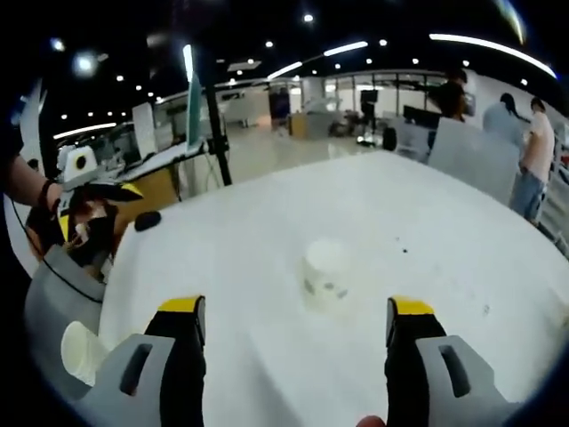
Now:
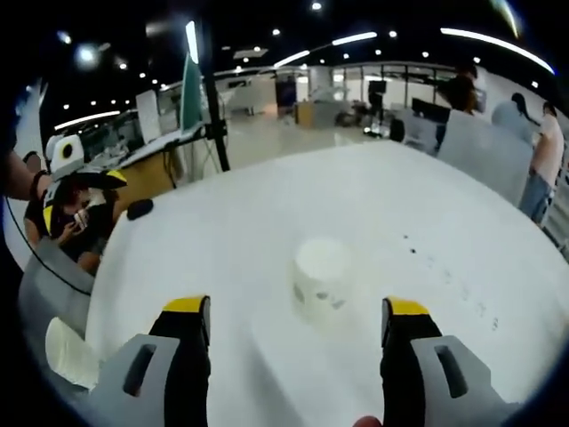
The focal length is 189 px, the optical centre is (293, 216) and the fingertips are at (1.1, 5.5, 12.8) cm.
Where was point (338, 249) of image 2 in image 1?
[337, 252]
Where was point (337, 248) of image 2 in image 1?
[336, 251]
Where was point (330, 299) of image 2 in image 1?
[333, 299]
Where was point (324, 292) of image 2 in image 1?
[329, 291]
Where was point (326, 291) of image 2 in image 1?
[330, 291]
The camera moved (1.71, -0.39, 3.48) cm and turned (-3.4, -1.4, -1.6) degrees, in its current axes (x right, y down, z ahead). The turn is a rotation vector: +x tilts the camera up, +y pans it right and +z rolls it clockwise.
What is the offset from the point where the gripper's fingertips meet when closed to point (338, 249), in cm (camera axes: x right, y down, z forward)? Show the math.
Same point in image 1: (337, 252)
Lens distortion: small
With the camera's turn undone = (337, 252) rotated by (3.4, 1.4, 1.6) degrees = (341, 242)
Shift in y = 242 − 249 = -7 px, too small to triangulate
Estimated depth ≈ 17.4 cm
Right of the camera = (x − centre x) × depth / focal length = (338 − 293) × 17.4 / 189 = 4.1 cm
Down from the camera = (y − centre y) × depth / focal length = (249 − 216) × 17.4 / 189 = 3.0 cm
Offset = (right, down, depth) − fingertips = (4.1, 3.0, 17.4) − (1.1, 5.5, 12.8) = (3.0, -2.5, 4.6) cm
Between the fingers? no
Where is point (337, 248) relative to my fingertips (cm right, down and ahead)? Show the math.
Same point in image 1: (336, 251)
Lens distortion: small
With the camera's turn undone = (336, 251) rotated by (3.4, 1.4, 1.6) degrees = (340, 241)
Shift in y = 241 − 248 = -7 px, too small to triangulate
Estimated depth ≈ 17.5 cm
Right of the camera = (x − centre x) × depth / focal length = (337 − 293) × 17.5 / 189 = 4.1 cm
Down from the camera = (y − centre y) × depth / focal length = (248 − 216) × 17.5 / 189 = 3.0 cm
Offset = (right, down, depth) − fingertips = (4.1, 3.0, 17.5) − (1.1, 5.5, 12.8) = (3.0, -2.5, 4.7) cm
Between the fingers? no
